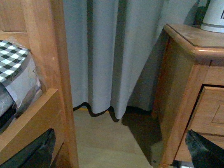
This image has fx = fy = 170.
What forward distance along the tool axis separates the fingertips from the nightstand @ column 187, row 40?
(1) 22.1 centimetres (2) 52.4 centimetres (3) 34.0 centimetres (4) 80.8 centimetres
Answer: 3
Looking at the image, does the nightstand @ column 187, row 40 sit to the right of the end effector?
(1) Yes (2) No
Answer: 1
